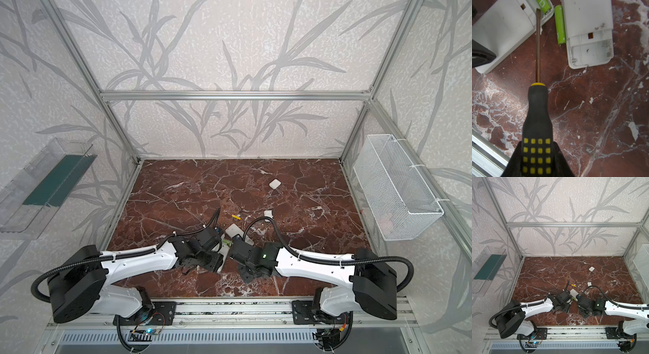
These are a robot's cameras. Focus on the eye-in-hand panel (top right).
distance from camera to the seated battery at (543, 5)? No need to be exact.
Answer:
Around 12 centimetres
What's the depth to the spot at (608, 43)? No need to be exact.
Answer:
Around 14 centimetres
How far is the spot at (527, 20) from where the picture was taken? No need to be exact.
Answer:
Around 12 centimetres
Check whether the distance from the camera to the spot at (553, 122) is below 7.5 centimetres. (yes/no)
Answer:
No
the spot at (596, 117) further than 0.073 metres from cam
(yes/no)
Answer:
Yes
